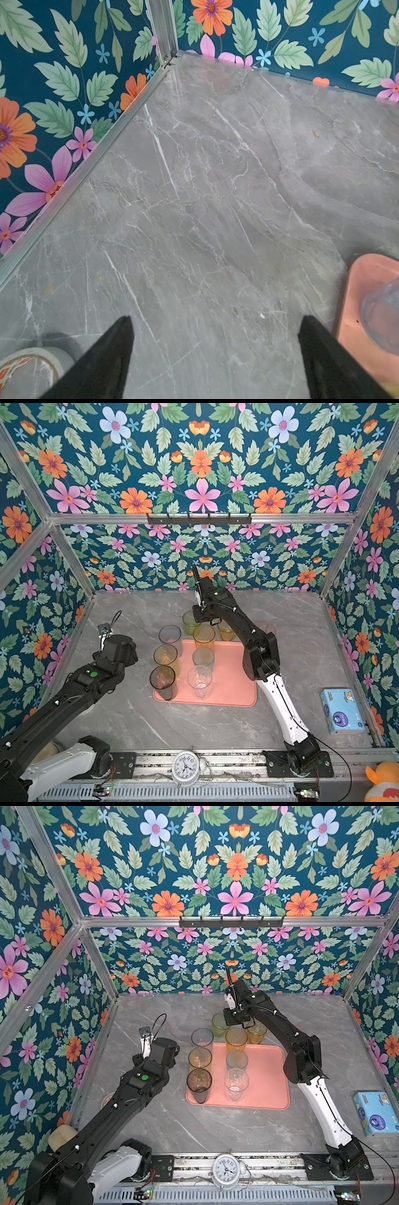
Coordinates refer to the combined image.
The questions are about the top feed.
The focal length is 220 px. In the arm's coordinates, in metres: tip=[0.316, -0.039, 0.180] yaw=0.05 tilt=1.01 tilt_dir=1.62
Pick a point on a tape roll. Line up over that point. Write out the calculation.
Tape roll: at (11, 367)
Going straight down, the gripper lands at: (216, 341)
Error right in the image ≈ -0.205 m
Error up in the image ≈ -0.020 m
Image right, in the arm's axes = (cos(yaw), sin(yaw)) = (cos(0.05), sin(0.05)) = (0.999, 0.050)
Image up, in the arm's axes = (-sin(yaw), cos(yaw)) = (-0.050, 0.999)
Move = error right × image right + error up × image up = -0.205 × (0.999, 0.050) + (-0.020) × (-0.050, 0.999) = (-0.204, -0.030) m
Target = tip + move = (0.316, -0.039) + (-0.204, -0.030) = (0.112, -0.069) m
Length of the move = √((-0.204)² + (-0.030)²) = 0.206 m
Lined up already (within 0.02 m)? 0.206 ≥ 0.02, so no
